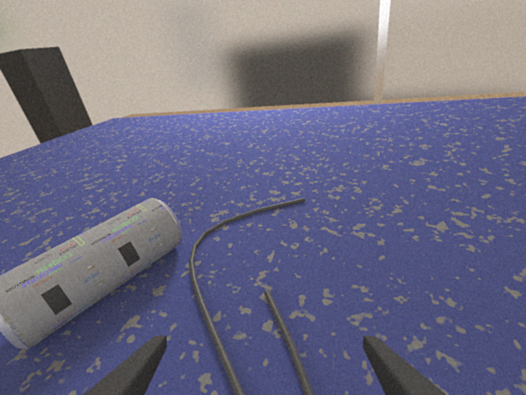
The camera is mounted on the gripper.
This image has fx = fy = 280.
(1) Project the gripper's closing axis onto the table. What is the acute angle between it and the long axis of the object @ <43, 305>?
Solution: about 52 degrees
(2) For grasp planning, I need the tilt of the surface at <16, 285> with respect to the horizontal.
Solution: about 25 degrees
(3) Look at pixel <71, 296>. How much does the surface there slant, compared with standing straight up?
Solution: about 7 degrees
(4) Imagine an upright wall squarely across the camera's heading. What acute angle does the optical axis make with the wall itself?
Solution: about 61 degrees
